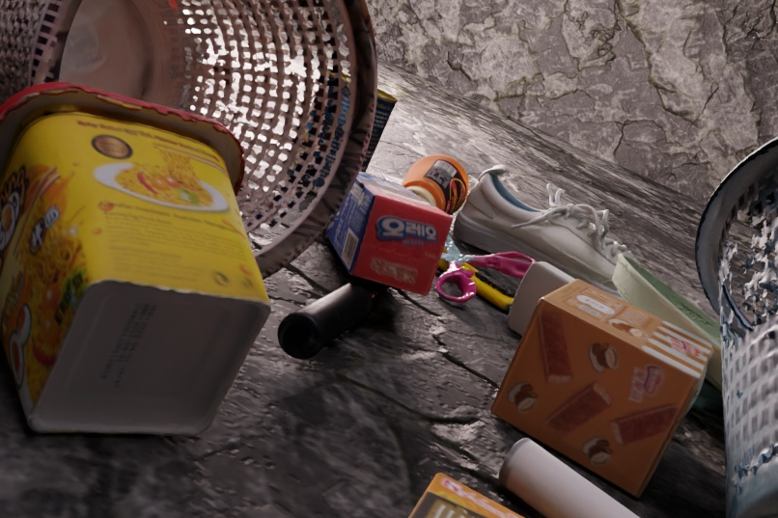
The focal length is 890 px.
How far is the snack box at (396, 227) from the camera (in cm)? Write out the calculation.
Edge pixels: (334, 216), (443, 251)
True size ~ 8.4 cm
Size in pixels = sqrt((443 - 334)**2 + (251 - 216)**2) = 114 px
Depth = focal length * true size / size in pixels = 890 * 8.4 / 114 = 65.6 cm
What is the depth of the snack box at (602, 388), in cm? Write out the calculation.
Edge pixels: (520, 337), (683, 417)
True size ~ 10.7 cm
Size in pixels = sqrt((683 - 520)**2 + (417 - 337)**2) = 182 px
Depth = focal length * true size / size in pixels = 890 * 10.7 / 182 = 52.3 cm
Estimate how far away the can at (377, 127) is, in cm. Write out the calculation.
Edge pixels: (346, 74), (315, 189)
True size ~ 11.5 cm
Size in pixels = sqrt((346 - 315)**2 + (189 - 74)**2) = 119 px
Depth = focal length * true size / size in pixels = 890 * 11.5 / 119 = 86.0 cm
